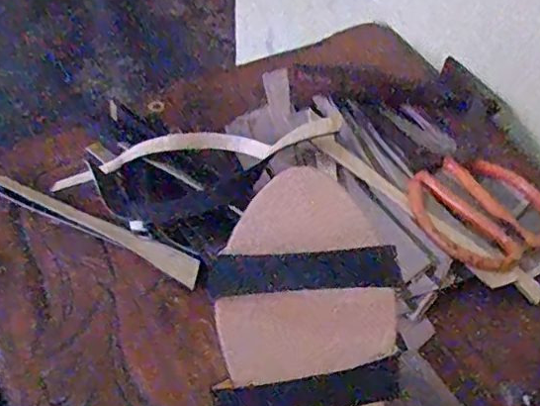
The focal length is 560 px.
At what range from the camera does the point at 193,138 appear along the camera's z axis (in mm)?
428

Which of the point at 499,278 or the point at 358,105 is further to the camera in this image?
the point at 358,105

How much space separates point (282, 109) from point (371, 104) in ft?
0.28

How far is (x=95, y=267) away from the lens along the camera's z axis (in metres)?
0.38

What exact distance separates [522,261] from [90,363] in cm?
30.5

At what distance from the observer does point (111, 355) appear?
1.202ft

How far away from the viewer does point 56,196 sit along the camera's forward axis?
42.0 cm

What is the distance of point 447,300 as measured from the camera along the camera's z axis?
38.0 centimetres

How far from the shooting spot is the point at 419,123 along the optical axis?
0.50 metres

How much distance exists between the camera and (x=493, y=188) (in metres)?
0.44

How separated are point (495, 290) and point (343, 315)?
13.3cm

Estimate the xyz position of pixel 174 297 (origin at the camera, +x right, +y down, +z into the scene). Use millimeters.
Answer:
(-66, 66, 383)

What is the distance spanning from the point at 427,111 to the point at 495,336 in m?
0.22

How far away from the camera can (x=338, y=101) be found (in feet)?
1.62

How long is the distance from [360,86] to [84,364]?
1.082 ft

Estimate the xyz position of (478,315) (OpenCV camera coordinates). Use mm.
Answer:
(141, 76, 376)

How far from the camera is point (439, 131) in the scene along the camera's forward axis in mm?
500

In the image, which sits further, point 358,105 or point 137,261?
point 358,105

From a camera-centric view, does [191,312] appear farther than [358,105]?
No

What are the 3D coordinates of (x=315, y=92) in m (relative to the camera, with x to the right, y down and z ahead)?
(0.038, -0.094, 0.493)
